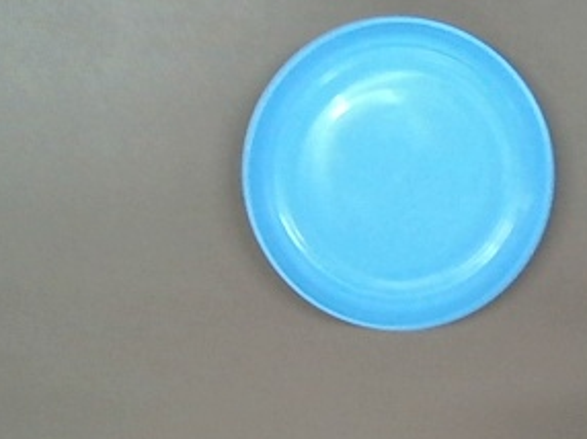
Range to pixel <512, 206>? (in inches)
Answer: Approximately 20.3 inches.
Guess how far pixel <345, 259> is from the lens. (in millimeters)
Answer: Approximately 541 millimeters.
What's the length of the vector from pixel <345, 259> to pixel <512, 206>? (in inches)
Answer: Approximately 4.6 inches.
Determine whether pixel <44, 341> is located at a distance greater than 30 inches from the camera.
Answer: No.
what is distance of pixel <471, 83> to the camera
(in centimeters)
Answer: Approximately 51.7 centimeters.
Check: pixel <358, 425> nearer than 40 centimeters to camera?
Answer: No.
